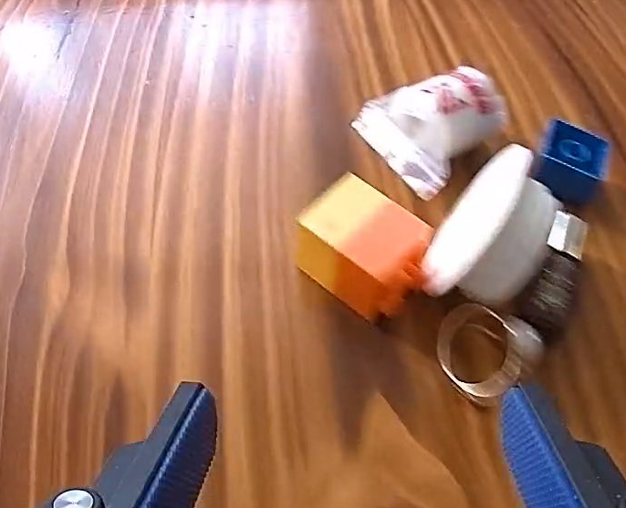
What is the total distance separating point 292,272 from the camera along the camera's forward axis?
0.748 ft

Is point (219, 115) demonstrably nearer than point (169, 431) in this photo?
No

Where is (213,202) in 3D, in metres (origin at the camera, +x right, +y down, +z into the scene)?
(-0.044, -0.023, 0.247)

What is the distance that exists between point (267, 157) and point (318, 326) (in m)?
0.091

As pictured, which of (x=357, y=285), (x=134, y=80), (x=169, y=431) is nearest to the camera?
(x=169, y=431)

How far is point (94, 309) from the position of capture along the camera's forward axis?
215mm

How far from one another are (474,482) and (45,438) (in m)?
0.158

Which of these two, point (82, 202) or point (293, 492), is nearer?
point (293, 492)

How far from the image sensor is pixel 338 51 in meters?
0.311

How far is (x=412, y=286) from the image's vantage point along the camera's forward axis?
205mm

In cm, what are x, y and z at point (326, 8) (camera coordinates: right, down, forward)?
(0.7, -15.8, 33.7)

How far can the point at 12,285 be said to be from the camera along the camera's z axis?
220mm

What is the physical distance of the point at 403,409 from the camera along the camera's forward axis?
197 millimetres

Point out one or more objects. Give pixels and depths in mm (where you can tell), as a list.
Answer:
- orange-yellow block [358, 247]: 197 mm
- white packet [430, 121]: 234 mm
- white round jar [490, 232]: 178 mm
- clear tape ring [484, 357]
- blue cube [574, 160]: 243 mm
- wooden table [16, 222]: 238 mm

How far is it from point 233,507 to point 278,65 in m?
0.229

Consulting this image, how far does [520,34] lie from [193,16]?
21.4 centimetres

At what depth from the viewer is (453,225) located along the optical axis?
0.687 ft

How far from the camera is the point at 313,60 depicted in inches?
12.03
